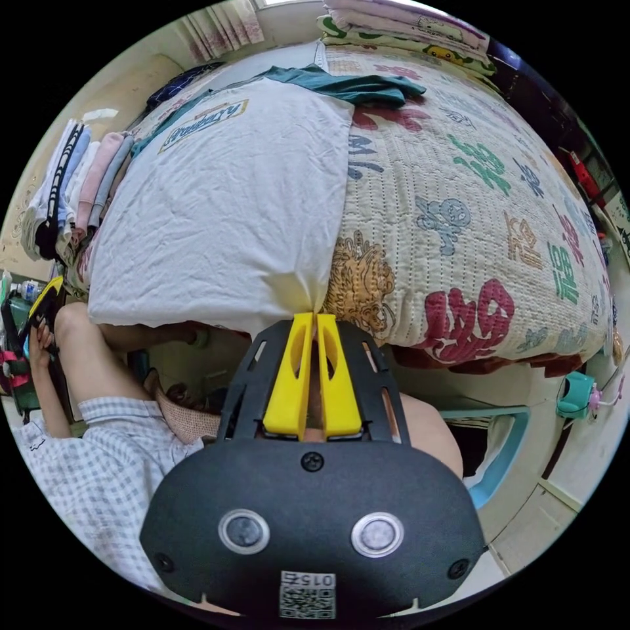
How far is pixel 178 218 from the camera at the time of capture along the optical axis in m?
0.160

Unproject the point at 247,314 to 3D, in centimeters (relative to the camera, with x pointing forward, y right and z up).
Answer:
(14.8, -5.4, 0.5)

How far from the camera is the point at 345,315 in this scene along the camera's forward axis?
0.546ft

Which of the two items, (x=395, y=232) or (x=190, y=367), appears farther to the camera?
(x=190, y=367)

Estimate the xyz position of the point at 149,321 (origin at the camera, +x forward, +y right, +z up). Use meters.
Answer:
(0.178, -0.205, -0.003)

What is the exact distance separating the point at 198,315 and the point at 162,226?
13.2cm

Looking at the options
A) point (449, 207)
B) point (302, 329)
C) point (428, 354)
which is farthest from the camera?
point (428, 354)

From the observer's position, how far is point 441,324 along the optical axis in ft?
0.492

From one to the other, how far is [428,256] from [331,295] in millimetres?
98

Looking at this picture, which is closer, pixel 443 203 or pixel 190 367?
pixel 443 203

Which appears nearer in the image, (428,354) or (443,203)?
(443,203)

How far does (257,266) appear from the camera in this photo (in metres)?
0.144

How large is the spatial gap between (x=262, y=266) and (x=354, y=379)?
113mm

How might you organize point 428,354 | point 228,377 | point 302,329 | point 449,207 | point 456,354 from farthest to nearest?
1. point 228,377
2. point 428,354
3. point 456,354
4. point 449,207
5. point 302,329

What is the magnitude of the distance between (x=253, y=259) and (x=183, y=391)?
0.489 m

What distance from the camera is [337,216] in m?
0.148

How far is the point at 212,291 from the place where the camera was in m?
0.148

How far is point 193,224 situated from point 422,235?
0.231m

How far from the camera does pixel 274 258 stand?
0.142m

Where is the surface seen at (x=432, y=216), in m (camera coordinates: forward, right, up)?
(0.142, 0.118, 0.101)

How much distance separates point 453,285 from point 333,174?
0.514 feet

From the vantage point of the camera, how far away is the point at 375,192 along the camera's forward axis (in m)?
0.149

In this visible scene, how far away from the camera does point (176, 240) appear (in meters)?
0.158
